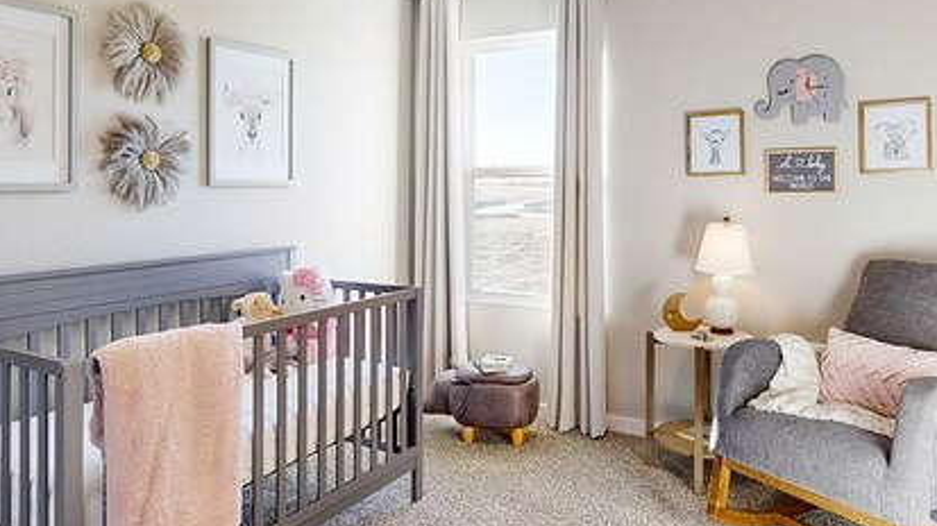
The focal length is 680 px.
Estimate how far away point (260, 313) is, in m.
2.73
